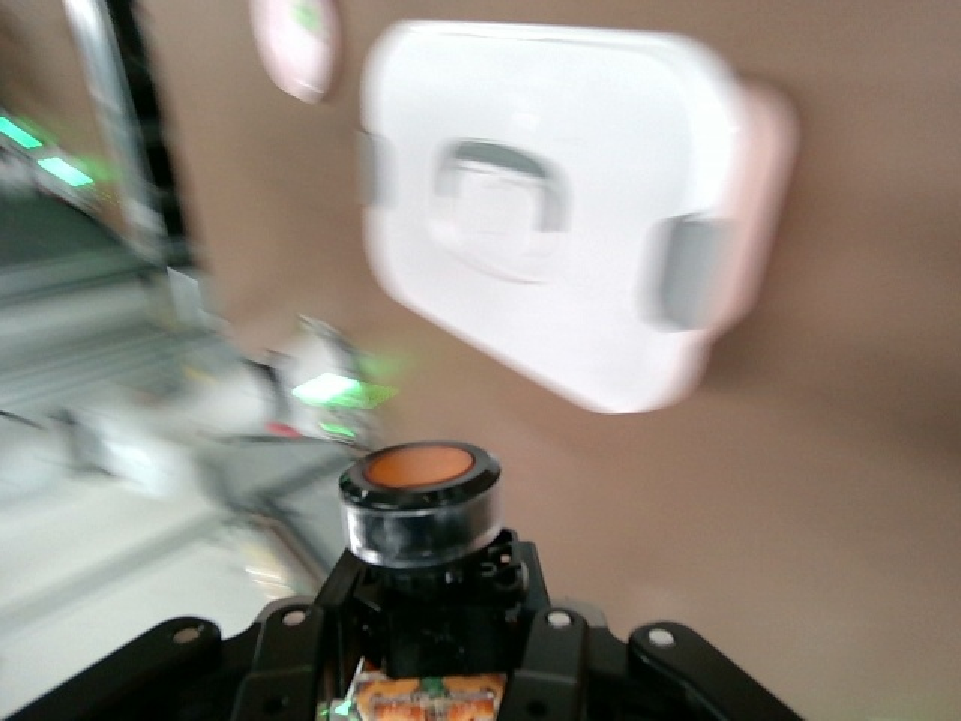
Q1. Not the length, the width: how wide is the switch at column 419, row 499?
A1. About 35 mm.

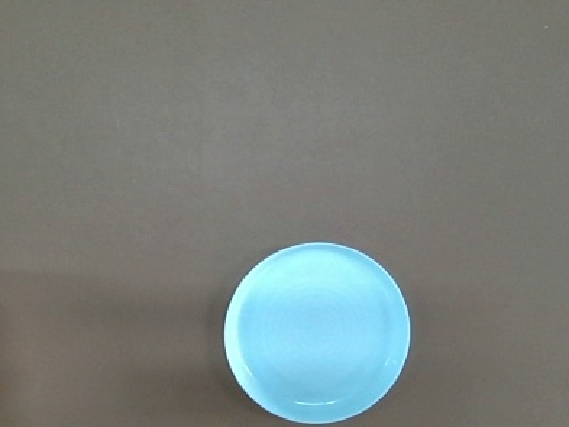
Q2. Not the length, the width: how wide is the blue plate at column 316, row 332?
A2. About 186 mm.

